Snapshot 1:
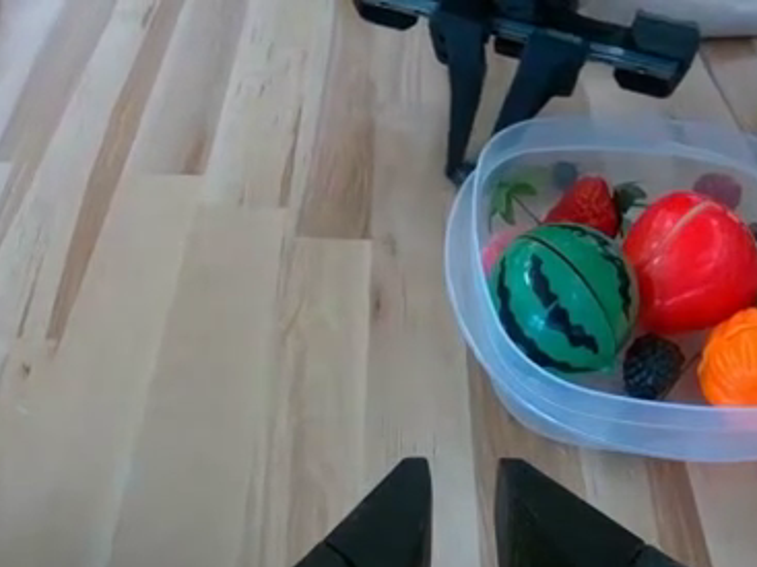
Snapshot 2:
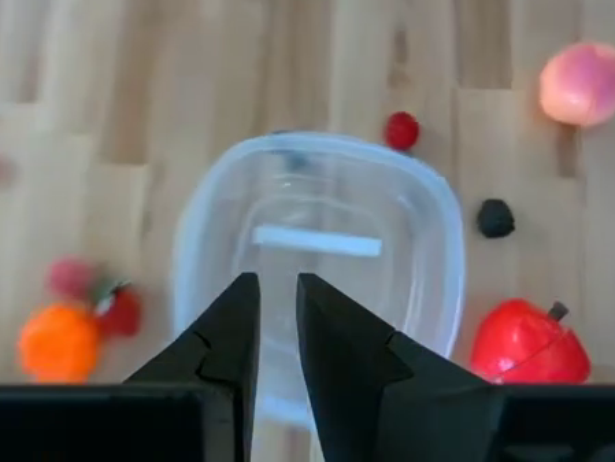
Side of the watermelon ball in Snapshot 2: left.
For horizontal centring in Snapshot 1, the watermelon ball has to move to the left.
